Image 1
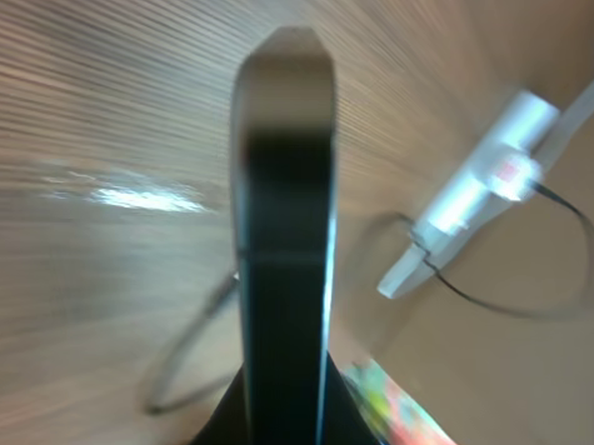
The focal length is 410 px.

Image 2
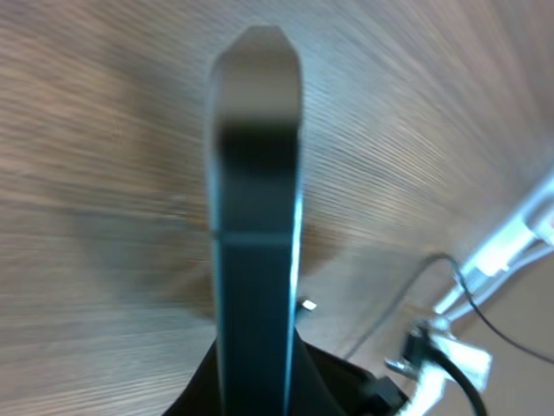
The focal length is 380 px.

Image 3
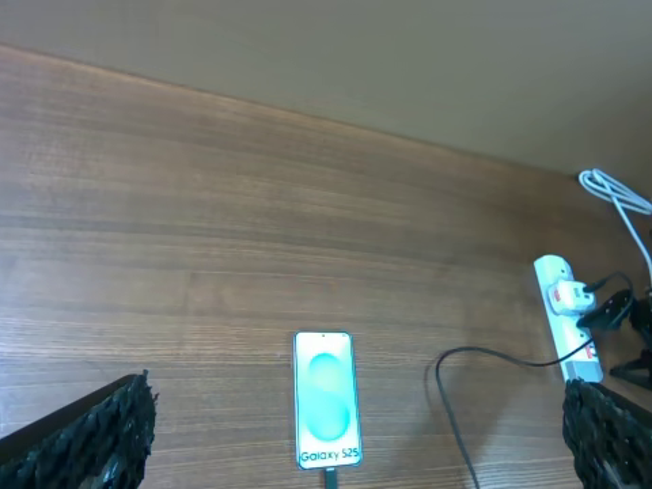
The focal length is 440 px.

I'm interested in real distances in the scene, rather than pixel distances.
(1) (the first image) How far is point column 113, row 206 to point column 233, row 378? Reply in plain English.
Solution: It's about 29.1 centimeters.
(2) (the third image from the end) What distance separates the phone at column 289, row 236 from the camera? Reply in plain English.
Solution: That's 4.7 centimeters.
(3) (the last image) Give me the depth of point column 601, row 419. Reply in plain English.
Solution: Close to 8.1 centimeters.
